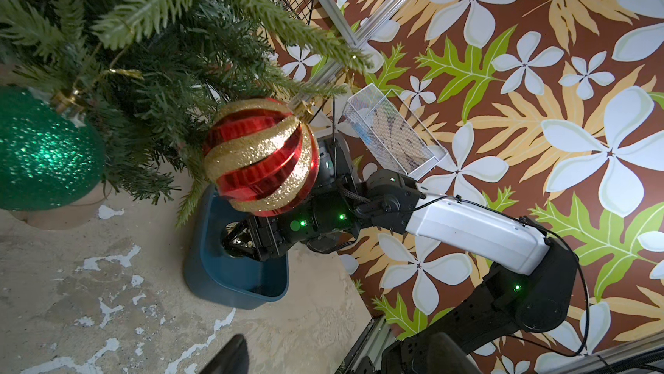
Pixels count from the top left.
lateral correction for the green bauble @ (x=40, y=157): Left.
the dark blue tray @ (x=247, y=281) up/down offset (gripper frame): Down by 235 millimeters.
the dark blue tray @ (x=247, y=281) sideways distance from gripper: Left by 169 millimeters.
